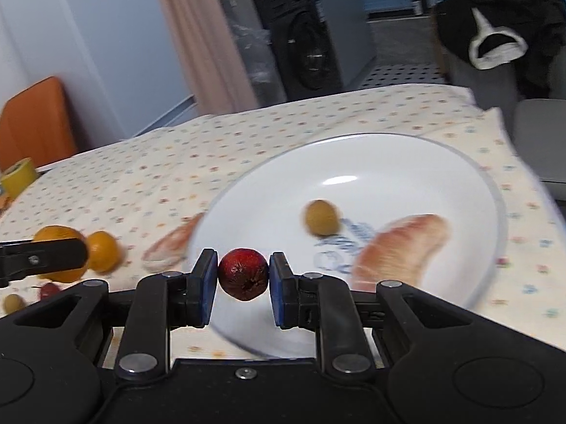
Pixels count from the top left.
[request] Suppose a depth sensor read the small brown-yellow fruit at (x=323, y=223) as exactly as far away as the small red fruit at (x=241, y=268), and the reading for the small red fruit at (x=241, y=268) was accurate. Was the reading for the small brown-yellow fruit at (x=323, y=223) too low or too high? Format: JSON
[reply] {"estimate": "too low"}
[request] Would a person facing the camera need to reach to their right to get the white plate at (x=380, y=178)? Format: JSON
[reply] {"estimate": "no"}
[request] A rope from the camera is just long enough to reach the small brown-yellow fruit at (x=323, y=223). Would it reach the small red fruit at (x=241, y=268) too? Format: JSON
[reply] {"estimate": "yes"}
